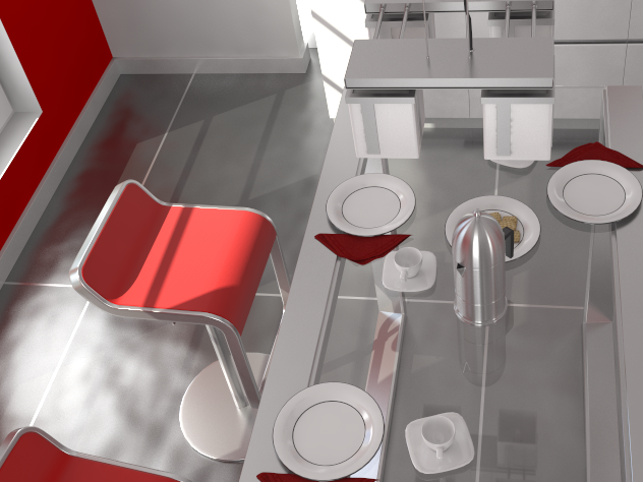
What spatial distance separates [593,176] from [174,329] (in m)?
1.74

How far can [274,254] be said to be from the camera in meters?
2.72

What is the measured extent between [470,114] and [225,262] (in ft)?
2.53

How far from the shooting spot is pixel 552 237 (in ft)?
6.59

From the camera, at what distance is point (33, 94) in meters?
3.79

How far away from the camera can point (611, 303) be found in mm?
1861

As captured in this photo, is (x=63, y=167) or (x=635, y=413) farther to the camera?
(x=63, y=167)

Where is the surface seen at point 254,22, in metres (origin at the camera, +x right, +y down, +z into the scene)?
(-0.31, -1.01, 4.15)

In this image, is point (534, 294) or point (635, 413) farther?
point (534, 294)

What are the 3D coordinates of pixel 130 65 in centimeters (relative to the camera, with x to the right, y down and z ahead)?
(-94, -87, 445)

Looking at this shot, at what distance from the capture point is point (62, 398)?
3.17 m

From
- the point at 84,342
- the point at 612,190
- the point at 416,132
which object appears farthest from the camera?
the point at 84,342

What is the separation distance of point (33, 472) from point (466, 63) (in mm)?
1373

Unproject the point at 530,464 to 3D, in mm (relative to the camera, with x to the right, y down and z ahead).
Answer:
(380, 405, 1643)

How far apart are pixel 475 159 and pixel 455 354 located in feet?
1.96

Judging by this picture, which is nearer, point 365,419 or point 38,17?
point 365,419

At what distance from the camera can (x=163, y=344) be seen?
3.27 meters

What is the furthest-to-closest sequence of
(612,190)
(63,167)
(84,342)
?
1. (63,167)
2. (84,342)
3. (612,190)

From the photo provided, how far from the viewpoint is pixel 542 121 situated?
130 cm

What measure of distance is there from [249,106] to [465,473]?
279cm

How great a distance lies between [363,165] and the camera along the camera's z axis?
227 centimetres

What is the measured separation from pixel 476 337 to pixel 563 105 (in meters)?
0.79

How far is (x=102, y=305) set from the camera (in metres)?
2.42
